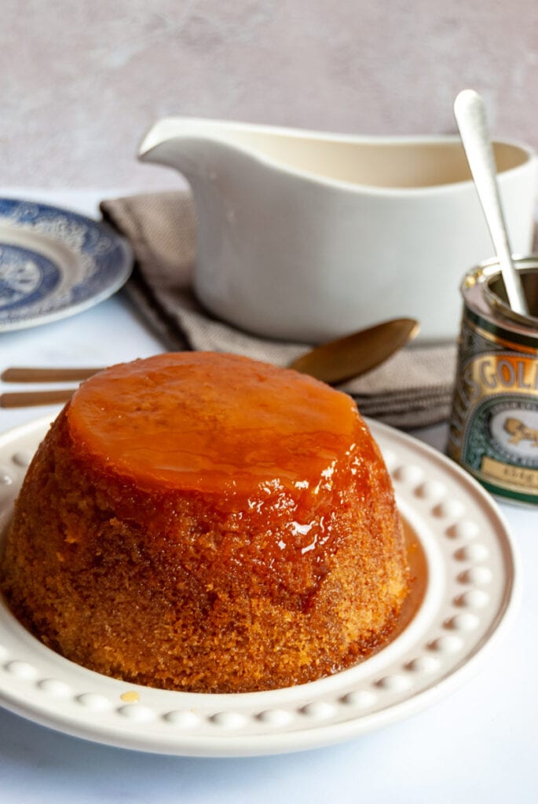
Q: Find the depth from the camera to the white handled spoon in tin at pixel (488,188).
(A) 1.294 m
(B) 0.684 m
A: B
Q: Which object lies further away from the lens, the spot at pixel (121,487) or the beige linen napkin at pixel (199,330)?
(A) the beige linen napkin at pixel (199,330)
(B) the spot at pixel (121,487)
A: A
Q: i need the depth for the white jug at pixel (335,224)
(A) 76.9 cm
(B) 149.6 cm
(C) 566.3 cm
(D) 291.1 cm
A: A
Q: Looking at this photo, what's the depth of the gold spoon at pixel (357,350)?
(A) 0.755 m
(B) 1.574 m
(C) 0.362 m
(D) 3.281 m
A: A
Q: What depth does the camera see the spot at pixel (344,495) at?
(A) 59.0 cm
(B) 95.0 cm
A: A
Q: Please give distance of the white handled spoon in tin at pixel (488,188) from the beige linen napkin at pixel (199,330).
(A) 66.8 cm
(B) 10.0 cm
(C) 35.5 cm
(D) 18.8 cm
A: D
